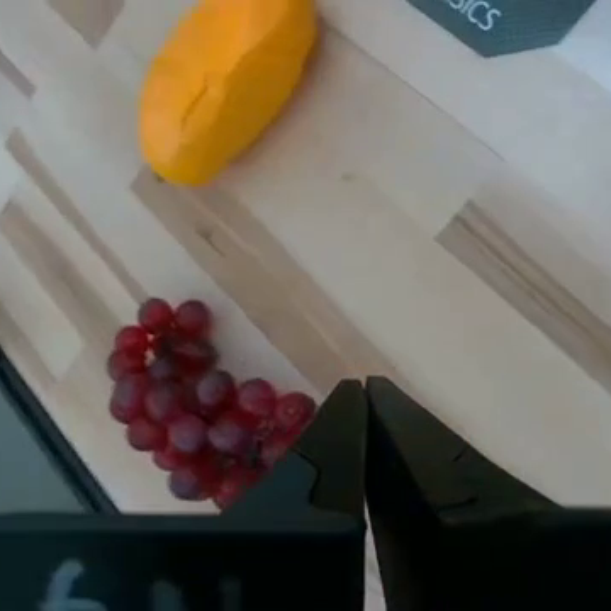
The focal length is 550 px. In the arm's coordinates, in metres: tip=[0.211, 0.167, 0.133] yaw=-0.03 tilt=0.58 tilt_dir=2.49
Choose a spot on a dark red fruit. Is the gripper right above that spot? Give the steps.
Dark red fruit: pixel (155, 313)
Spot straight below the gripper: (492, 350)
Offset right in the picture ≈ -0.156 m
Offset up in the picture ≈ 0.013 m
Picture right, in the arm's axes = (cos(yaw), sin(yaw)) = (cos(-0.03), sin(-0.03)) = (1.000, -0.030)
Picture up, in the arm's axes = (-sin(yaw), cos(yaw)) = (0.030, 1.000)
Move = offset right · picture right + offset up · picture up = -0.156 · (1.000, -0.030) + 0.013 · (0.030, 1.000) = (-0.156, 0.018) m
Target = tip + move = (0.211, 0.167) + (-0.156, 0.018) = (0.055, 0.185) m
Distance to move = √((-0.156)² + 0.018²) = 0.157 m
Lined up (within 0.02 m)? 0.157 ≥ 0.02, so no
